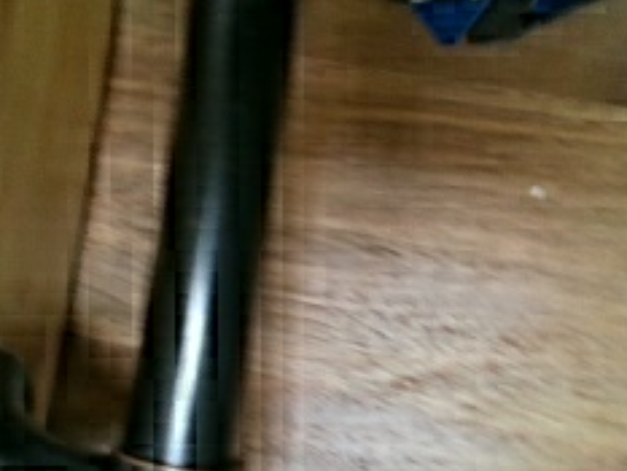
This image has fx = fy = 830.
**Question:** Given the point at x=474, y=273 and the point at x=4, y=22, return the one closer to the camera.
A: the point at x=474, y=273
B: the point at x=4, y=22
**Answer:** B

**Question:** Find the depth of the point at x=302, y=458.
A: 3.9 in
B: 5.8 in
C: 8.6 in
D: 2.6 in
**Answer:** C

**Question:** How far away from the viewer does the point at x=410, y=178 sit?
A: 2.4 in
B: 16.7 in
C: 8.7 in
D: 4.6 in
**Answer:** C

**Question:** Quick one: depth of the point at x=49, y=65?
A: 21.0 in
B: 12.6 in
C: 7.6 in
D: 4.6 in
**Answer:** C

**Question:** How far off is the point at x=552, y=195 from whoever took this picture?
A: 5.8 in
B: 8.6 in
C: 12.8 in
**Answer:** B

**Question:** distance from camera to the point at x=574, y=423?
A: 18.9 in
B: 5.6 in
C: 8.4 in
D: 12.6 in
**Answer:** C

